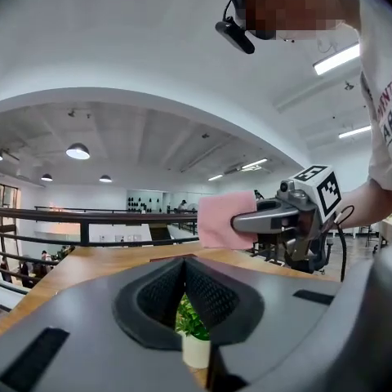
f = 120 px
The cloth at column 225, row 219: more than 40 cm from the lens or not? nope
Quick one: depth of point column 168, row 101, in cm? 106.6
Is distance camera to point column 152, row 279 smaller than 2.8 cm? nope
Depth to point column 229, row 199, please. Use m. 0.204
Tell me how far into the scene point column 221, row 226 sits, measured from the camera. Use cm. 19.8
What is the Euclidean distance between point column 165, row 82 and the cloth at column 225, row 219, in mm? 1618
